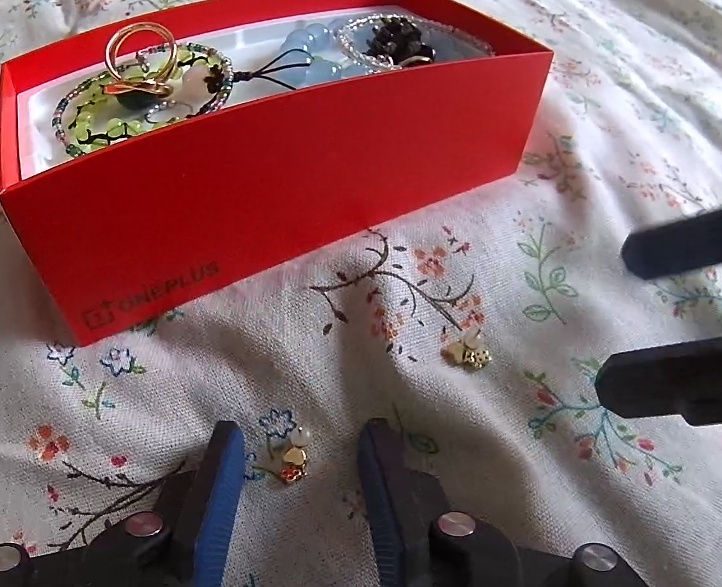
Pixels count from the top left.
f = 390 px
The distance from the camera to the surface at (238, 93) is 14 centimeters.
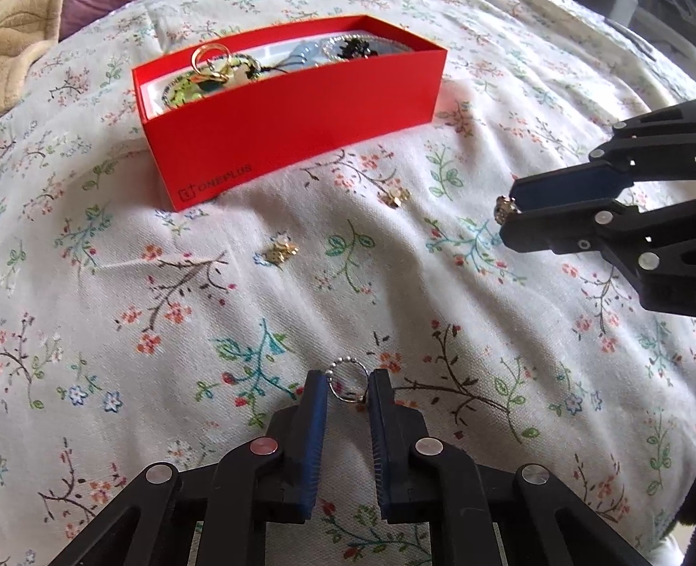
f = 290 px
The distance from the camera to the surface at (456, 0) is 36 centimeters.
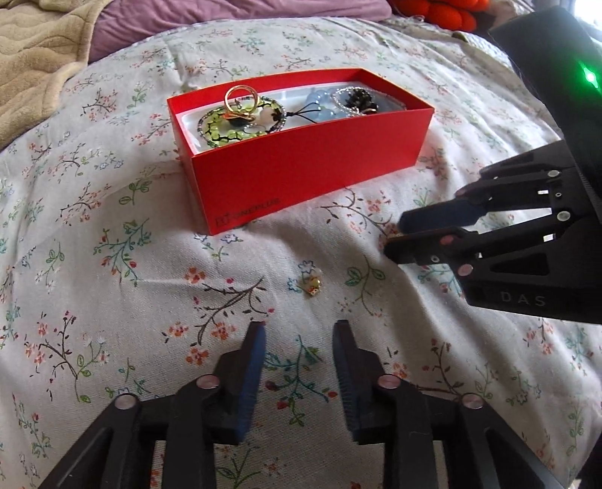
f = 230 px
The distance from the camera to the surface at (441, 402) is 7 centimeters.
